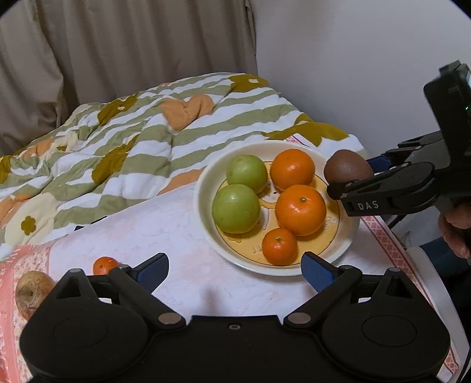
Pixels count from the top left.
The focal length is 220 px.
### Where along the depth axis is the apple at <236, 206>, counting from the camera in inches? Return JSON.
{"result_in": 8.9}

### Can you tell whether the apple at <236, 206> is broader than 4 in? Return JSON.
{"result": false}

